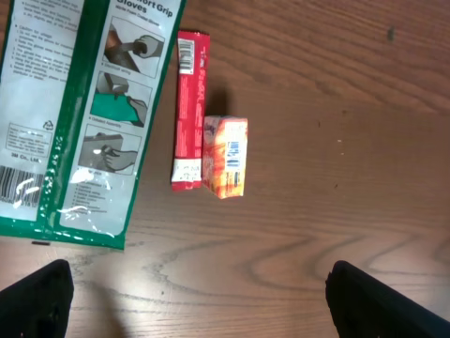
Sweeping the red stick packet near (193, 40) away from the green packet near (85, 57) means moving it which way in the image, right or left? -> Right
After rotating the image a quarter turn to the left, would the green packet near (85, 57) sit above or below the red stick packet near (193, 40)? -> Below
